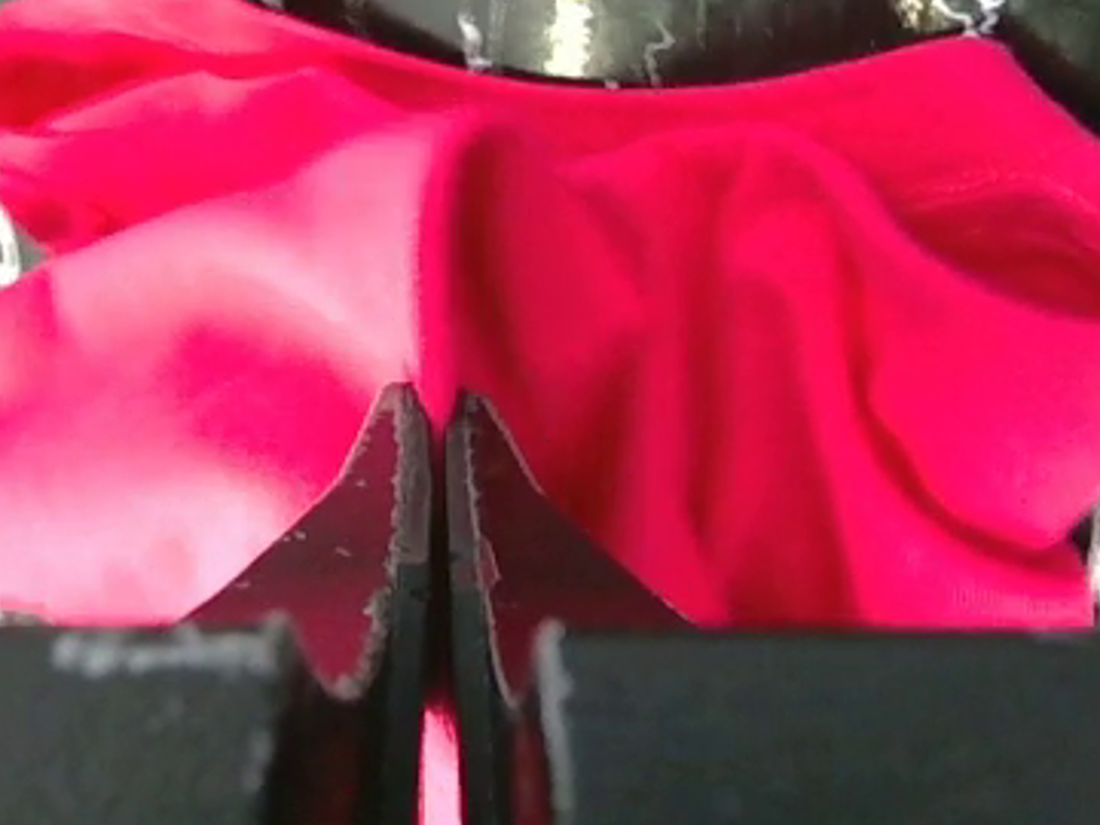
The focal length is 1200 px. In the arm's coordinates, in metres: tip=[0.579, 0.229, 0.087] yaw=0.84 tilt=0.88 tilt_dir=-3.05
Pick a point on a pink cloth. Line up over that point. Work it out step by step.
Pink cloth: at (750, 310)
Where the gripper would land: (556, 359)
Gap right in the picture ≈ 0.015 m
Gap up in the picture ≈ 0.004 m
Picture right, in the arm's axes = (cos(yaw), sin(yaw)) = (cos(0.84), sin(0.84)) = (0.667, 0.745)
Picture up, in the arm's axes = (-sin(yaw), cos(yaw)) = (-0.745, 0.667)
Move = gap right × picture right + gap up × picture up = 0.015 × (0.667, 0.745) + 0.004 × (-0.745, 0.667) = (0.007, 0.014) m
Target = tip + move = (0.579, 0.229) + (0.007, 0.014) = (0.586, 0.243) m
Distance to move = √(0.007² + 0.014²) = 0.016 m
Lined up already (within 0.02 m)? 0.016 < 0.02, so yes
